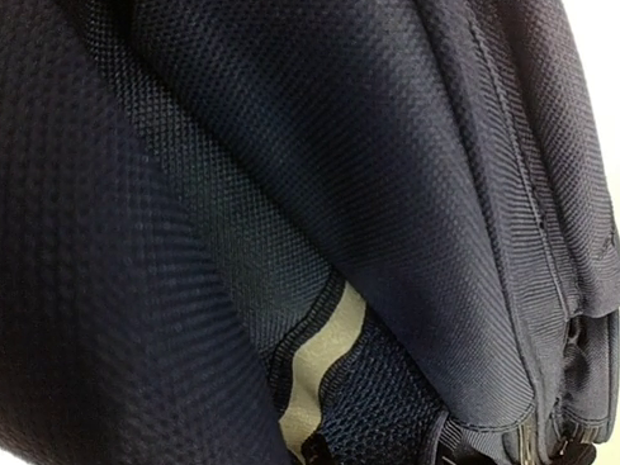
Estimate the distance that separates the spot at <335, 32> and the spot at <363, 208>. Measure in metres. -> That's roughly 0.038 metres.
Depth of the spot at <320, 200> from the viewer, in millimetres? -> Roughly 93 millimetres from the viewpoint.
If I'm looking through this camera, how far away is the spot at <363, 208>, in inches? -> Close to 3.6 inches.
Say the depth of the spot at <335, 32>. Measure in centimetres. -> 6.8 centimetres from the camera.
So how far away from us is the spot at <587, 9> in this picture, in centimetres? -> Maybe 44.6 centimetres.
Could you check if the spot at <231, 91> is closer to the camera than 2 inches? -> no
